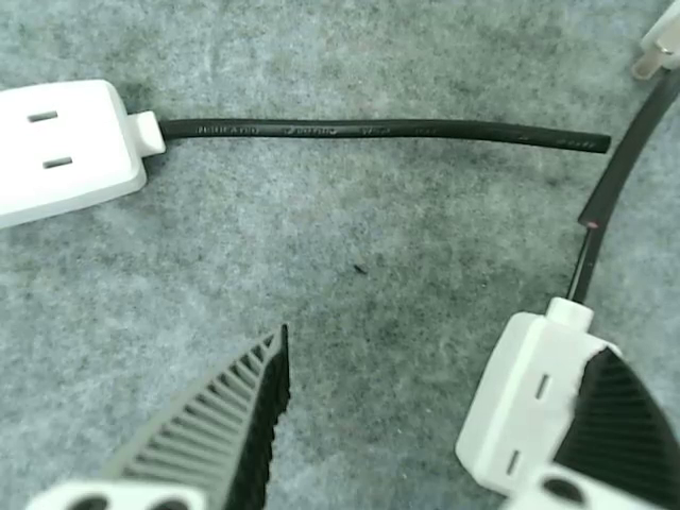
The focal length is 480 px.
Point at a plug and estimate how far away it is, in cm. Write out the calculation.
Pixel: (74, 149)
Edges: (64, 82), (86, 206)
Span in pixels = sqrt((86 - 64)^2 + (206 - 82)^2) = 126 px
Actual span ≈ 3.2 cm
Depth = focal length * actual span / span in pixels = 480 * 3.2 / 126 = 12.2 cm
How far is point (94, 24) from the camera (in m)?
0.142
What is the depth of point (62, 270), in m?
0.139
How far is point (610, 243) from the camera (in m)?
0.156
